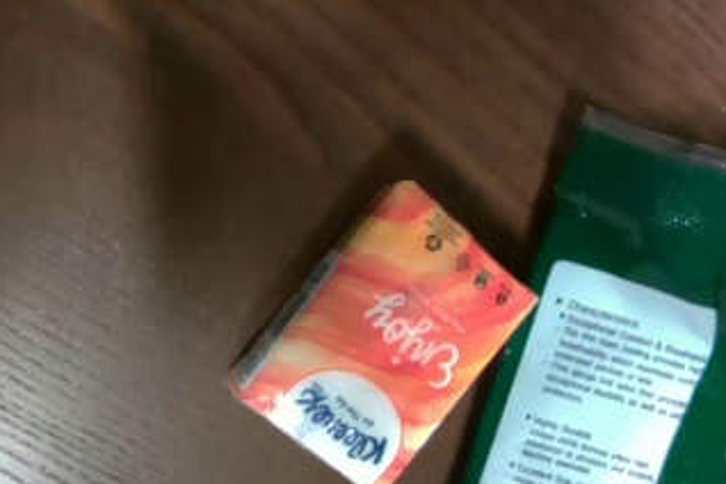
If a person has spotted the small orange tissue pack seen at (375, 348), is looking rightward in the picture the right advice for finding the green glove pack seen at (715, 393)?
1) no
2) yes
2
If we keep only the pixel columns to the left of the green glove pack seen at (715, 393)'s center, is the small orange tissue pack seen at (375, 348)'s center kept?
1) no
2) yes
2
